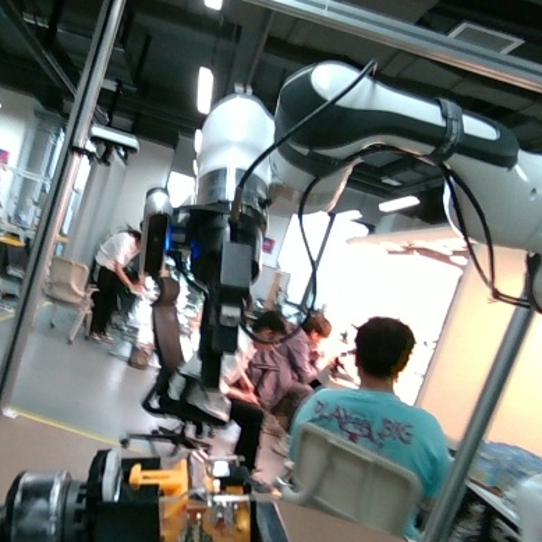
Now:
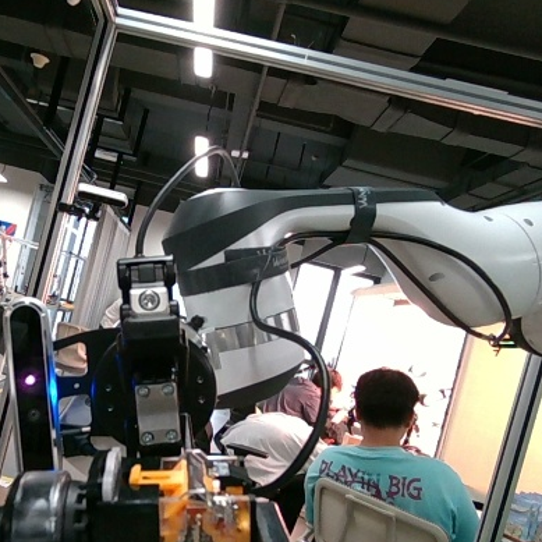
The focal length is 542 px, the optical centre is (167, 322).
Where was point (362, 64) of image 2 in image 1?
[383, 18]
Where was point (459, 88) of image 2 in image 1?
[477, 49]
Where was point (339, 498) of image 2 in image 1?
[321, 442]
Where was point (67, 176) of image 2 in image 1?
[80, 116]
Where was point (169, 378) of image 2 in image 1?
moved
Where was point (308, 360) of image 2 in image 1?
moved
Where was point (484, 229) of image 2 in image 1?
moved
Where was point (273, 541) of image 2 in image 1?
on the gripper
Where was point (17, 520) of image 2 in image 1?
on the gripper
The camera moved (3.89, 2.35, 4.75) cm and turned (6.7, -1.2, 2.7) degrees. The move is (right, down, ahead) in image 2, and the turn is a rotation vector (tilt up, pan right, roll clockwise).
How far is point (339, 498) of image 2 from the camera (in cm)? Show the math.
Match in image 1: (321, 442)
Lens distortion: small
Without the rotation = (321, 442) rotated by (-6.7, 1.2, -2.7) degrees = (346, 503)
Parallax in x = 346 - 339 = 7 px, too small to triangulate
Estimated depth ≈ 143.3 cm
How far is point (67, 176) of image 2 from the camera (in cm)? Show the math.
Match in image 1: (80, 116)
Lens distortion: small
Without the rotation = (80, 116) rotated by (-6.7, 1.2, -2.7) degrees = (87, 190)
Parallax in x = 87 - 67 = 20 px
Pixels from centre = 87 - 167 = -80 px
Depth = (focal length · move right - pixels from centre · move ahead) / parallax = (542 · 3.89 - (-80) · 4.75) / 20 = (2108.38 - (-380)) / 20 = 2488.38 / 20 = 124.4 cm
